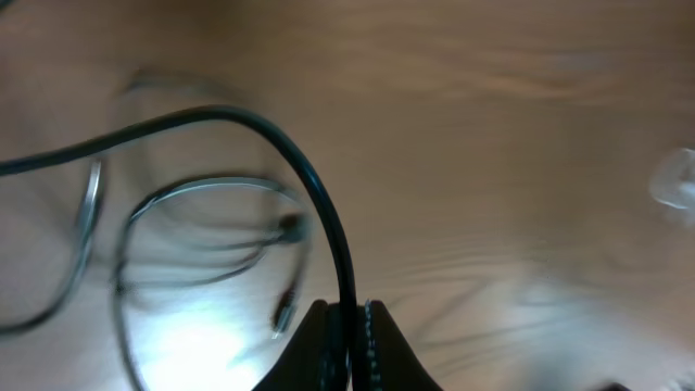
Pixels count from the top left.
[INFO] proximity winner the surface at (433, 85) vs the surface at (55, 203): The surface at (55, 203).
[INFO] shallower of the surface at (249, 105) and the surface at (315, 279): The surface at (249, 105).
[INFO] the surface at (457, 315) camera distance: 35 cm.
[INFO] the surface at (636, 275) z-depth: 48 cm.
[INFO] spatial distance the surface at (249, 105) to the surface at (522, 97): 27 cm.
[INFO] the surface at (522, 97) depth value: 35 cm.
[INFO] Euclidean distance the surface at (457, 315) to the surface at (315, 279): 16 cm.
